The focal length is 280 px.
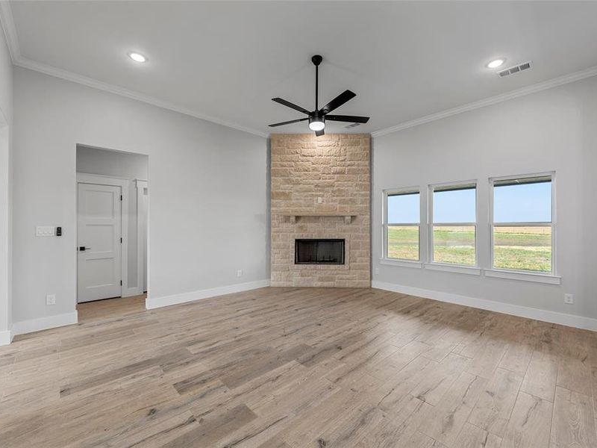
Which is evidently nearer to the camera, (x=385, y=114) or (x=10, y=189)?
(x=10, y=189)

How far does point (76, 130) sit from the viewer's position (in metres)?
3.63

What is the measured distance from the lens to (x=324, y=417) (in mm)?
1825

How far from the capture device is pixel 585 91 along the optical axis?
11.0ft

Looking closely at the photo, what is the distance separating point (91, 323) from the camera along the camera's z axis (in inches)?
141

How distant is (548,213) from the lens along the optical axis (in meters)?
3.69

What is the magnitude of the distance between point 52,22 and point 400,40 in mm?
3389

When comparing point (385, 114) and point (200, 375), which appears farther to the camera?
point (385, 114)

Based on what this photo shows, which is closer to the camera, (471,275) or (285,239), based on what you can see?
(471,275)

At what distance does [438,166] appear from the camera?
15.4 ft

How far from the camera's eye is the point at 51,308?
343 centimetres

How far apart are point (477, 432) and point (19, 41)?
5256mm

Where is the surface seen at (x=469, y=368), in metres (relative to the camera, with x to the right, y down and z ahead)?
(1.52, 1.28, 2.42)

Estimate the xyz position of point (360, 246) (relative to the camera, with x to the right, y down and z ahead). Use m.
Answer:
(1.28, 0.47, 5.60)

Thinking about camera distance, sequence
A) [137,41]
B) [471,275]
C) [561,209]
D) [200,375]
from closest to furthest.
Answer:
[200,375]
[137,41]
[561,209]
[471,275]

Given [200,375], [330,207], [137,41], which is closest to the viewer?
[200,375]

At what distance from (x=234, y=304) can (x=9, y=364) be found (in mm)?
2447

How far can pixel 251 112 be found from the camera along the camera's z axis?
183 inches

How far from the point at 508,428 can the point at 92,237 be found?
5.87m

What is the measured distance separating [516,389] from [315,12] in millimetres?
3557

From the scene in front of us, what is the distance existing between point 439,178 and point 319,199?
7.30ft

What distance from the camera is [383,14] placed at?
2.49m

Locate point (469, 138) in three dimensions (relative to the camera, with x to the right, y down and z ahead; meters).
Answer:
(2.72, -1.36, 4.32)
